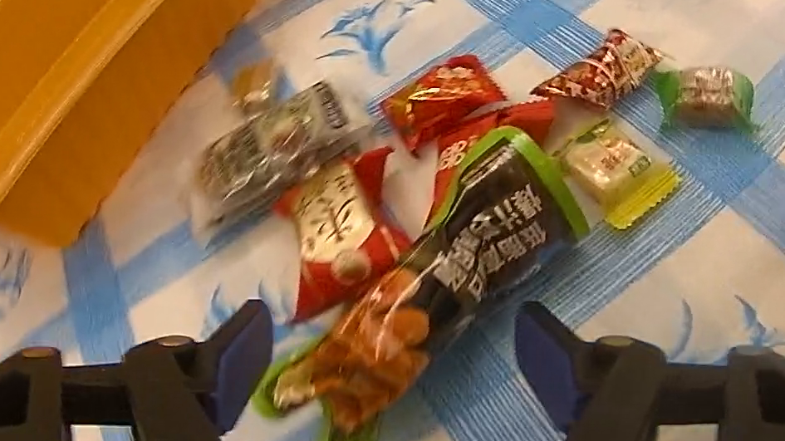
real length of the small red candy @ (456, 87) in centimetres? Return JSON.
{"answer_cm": 4.3}

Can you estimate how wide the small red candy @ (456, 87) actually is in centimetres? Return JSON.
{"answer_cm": 2.4}

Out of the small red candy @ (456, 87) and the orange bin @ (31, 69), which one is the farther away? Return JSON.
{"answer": "orange bin"}

